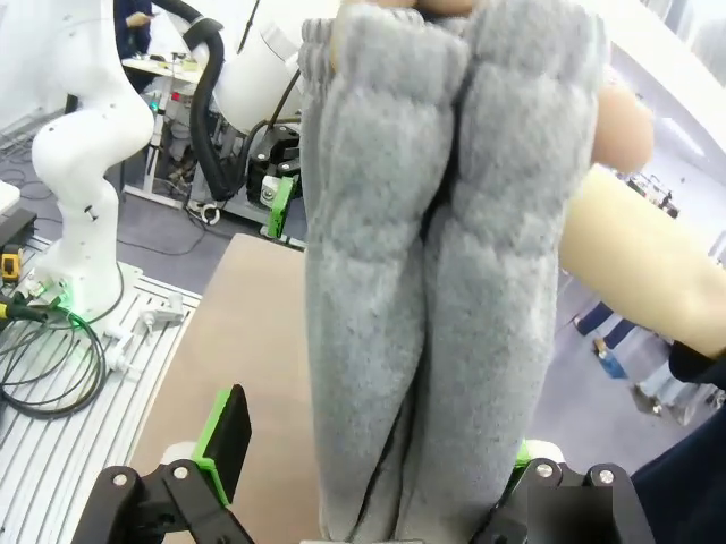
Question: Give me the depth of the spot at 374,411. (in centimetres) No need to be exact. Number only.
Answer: 8

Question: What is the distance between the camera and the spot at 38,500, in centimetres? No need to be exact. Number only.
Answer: 39

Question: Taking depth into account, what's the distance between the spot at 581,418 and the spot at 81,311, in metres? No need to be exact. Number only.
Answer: 2.60

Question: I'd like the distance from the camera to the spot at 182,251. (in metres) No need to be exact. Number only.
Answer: 2.13

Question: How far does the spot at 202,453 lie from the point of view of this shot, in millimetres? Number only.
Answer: 95

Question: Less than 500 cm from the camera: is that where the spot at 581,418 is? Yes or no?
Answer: yes

